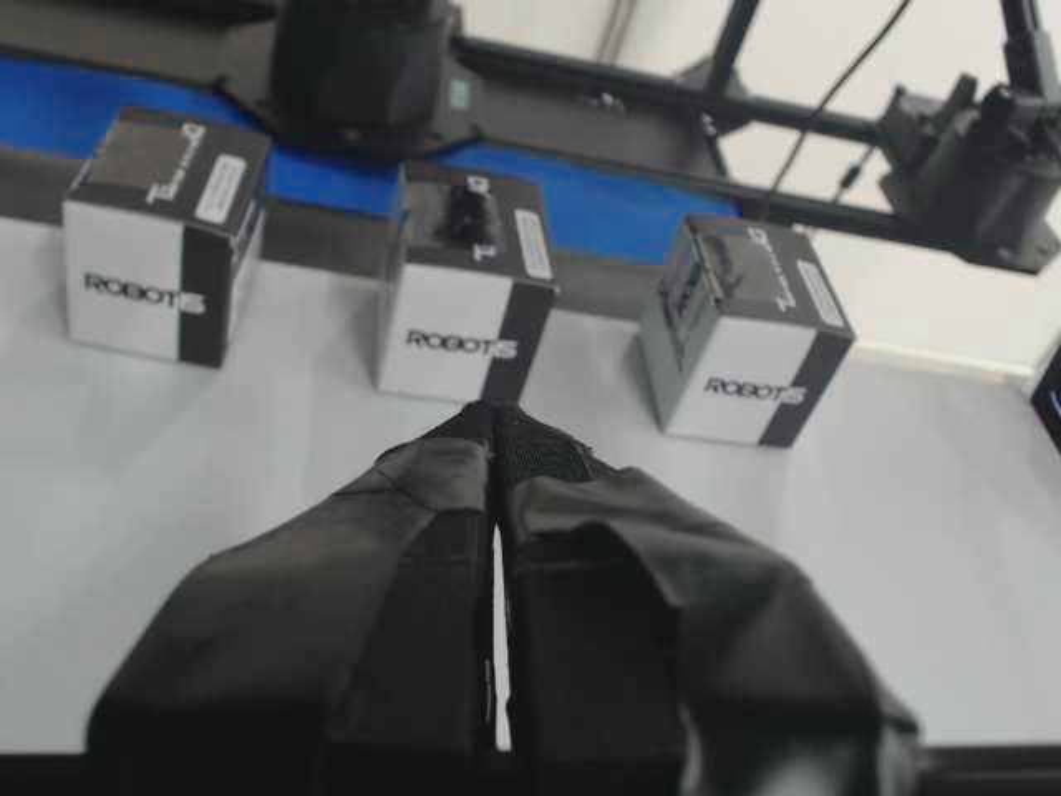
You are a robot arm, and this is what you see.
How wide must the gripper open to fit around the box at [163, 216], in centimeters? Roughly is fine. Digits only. 6
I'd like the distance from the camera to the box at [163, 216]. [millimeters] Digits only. 301
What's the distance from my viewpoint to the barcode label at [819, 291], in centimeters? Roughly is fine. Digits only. 35
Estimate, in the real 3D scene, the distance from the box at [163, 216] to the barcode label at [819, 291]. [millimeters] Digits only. 210
